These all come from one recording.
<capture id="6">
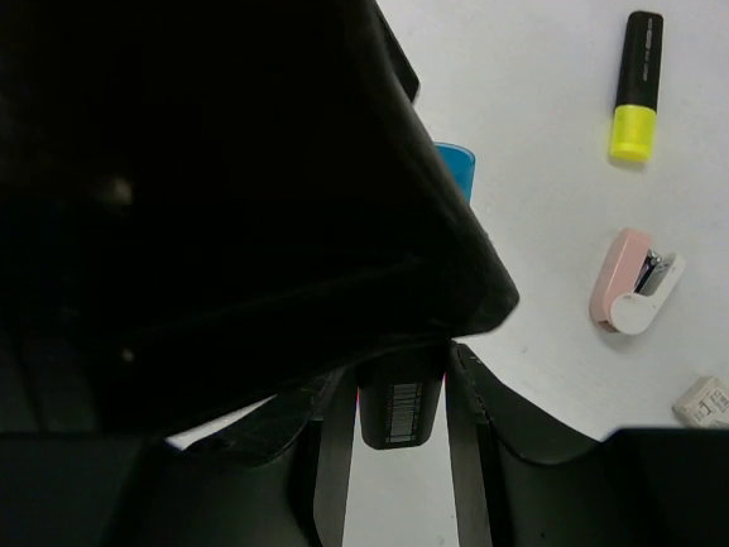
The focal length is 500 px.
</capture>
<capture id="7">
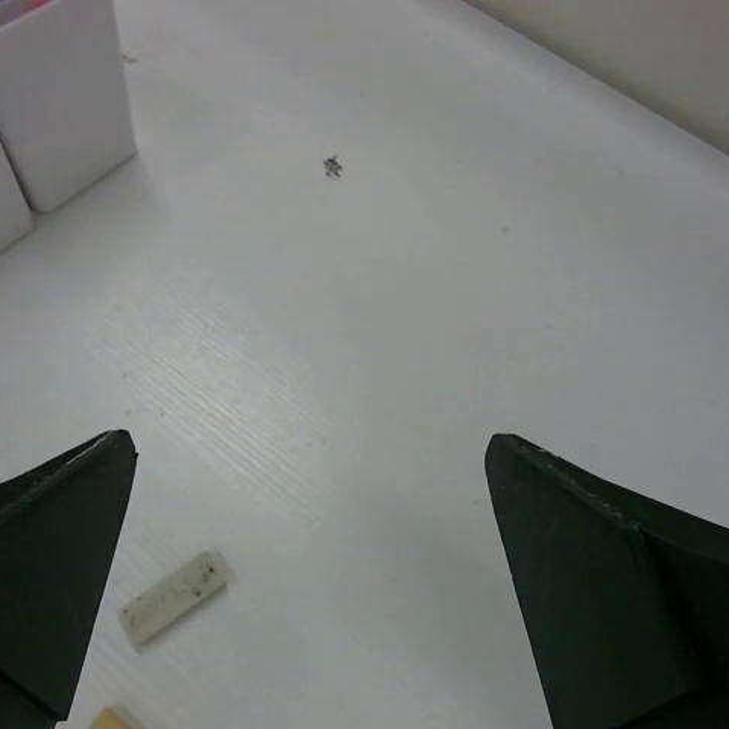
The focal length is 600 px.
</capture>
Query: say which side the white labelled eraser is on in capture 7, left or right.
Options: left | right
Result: left
